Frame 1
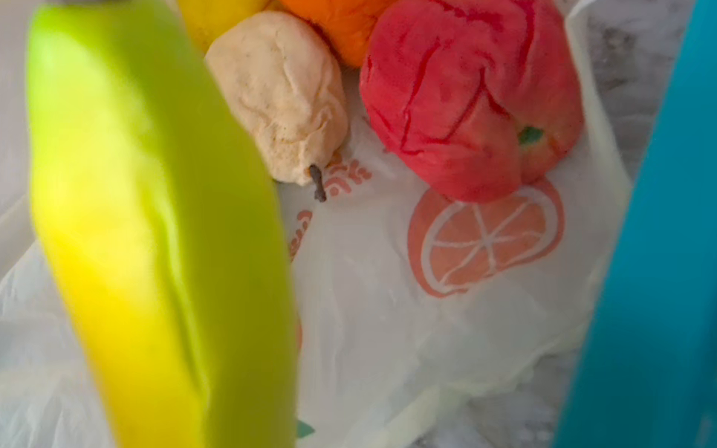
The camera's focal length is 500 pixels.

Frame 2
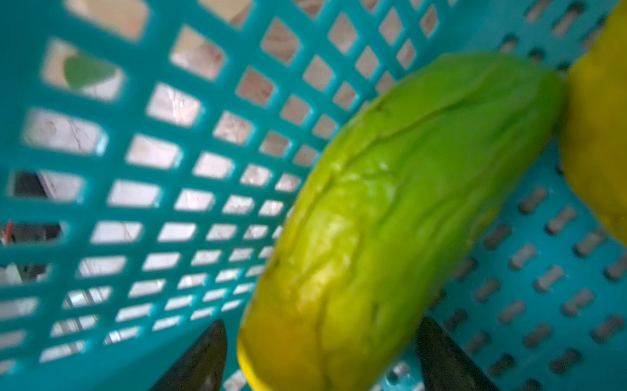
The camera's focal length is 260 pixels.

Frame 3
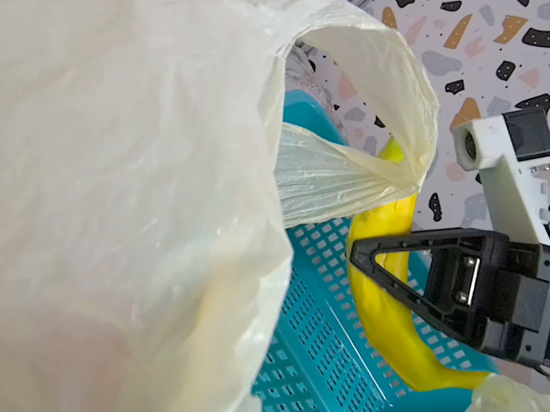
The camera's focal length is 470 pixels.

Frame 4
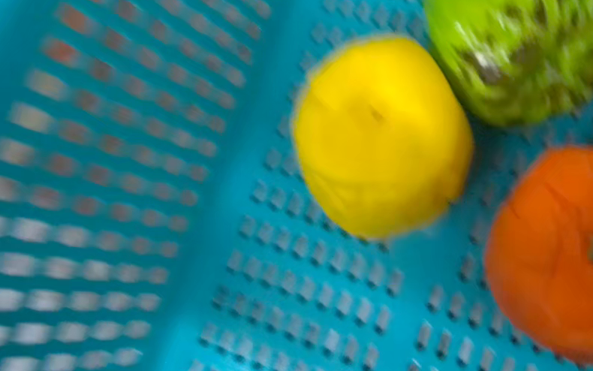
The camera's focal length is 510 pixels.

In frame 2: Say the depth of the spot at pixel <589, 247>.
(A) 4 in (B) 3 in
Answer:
B
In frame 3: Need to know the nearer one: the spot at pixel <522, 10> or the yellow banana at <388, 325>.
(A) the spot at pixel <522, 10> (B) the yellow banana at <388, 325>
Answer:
B
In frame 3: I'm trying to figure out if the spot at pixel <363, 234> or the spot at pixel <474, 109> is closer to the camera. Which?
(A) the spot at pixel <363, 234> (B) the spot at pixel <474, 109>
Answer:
A
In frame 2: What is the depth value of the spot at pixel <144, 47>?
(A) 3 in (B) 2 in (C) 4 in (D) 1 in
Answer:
B
